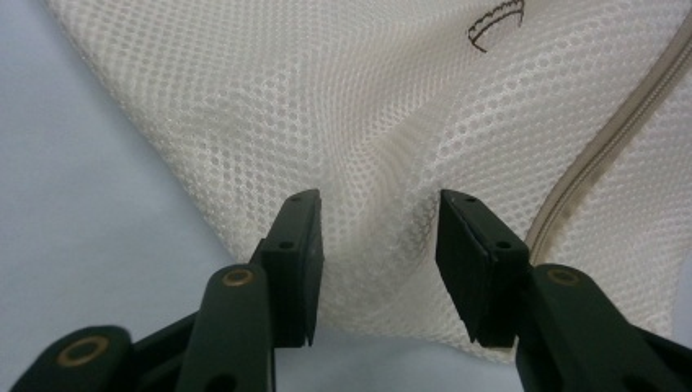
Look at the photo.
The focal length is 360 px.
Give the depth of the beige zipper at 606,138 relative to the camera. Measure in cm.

13.9 centimeters

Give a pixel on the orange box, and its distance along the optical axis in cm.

I can't see the orange box here.

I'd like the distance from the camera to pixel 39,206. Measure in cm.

11.7 centimeters

